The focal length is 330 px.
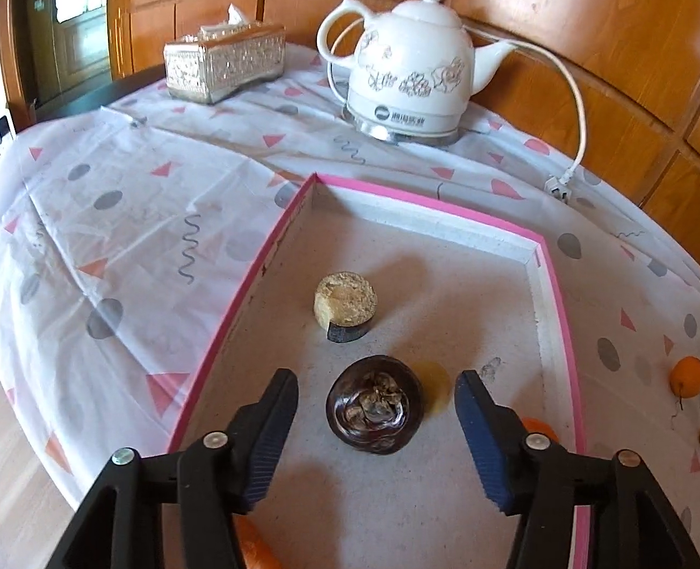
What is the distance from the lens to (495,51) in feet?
0.91

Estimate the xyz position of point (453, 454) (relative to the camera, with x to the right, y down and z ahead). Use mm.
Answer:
(50, 85, 143)

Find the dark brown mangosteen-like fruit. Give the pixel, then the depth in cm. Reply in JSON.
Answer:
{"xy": [374, 410], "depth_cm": 13.1}

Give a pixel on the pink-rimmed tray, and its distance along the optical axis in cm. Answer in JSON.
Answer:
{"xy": [503, 308], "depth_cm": 20.6}

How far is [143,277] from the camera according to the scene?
19.0 centimetres

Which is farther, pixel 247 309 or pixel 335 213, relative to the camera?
pixel 335 213

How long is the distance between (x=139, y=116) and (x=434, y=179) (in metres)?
0.41

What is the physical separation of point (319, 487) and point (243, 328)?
0.09 meters

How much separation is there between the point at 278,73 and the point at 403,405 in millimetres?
522

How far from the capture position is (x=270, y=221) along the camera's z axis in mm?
237

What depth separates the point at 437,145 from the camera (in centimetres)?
35.4

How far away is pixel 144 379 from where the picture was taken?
0.15 meters

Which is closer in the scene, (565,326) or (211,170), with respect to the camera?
(565,326)

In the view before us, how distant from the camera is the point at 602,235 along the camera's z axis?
0.861 ft

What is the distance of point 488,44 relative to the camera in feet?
1.09

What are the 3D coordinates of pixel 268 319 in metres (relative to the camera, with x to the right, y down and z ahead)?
(-0.046, 0.019, 0.181)

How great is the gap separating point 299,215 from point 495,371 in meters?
0.16

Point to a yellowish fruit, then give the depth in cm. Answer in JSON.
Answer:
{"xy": [434, 381], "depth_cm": 16.9}

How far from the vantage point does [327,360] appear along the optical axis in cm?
17.0

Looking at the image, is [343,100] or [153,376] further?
[343,100]
